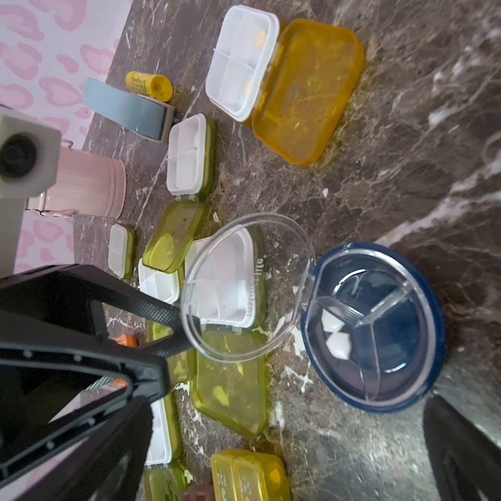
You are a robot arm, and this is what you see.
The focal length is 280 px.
> Quick one: fingertip distance to the round pillbox at pixel (372, 329) (inches)?
2.5 inches
> wrist cam says up or down from the tool axis for the amber-lidded box at pixel (304, 92)?
Up
> I'm aiming for the amber-lidded box at pixel (304, 92): left or right from here?
Right
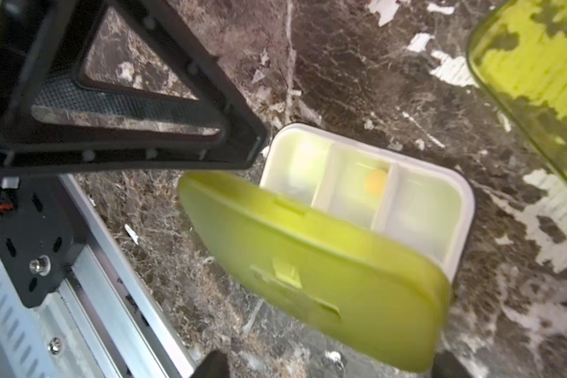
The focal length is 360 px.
> Quick one: fingertip distance to the tray at pixel (422, 198) (inches)?
2.9 inches
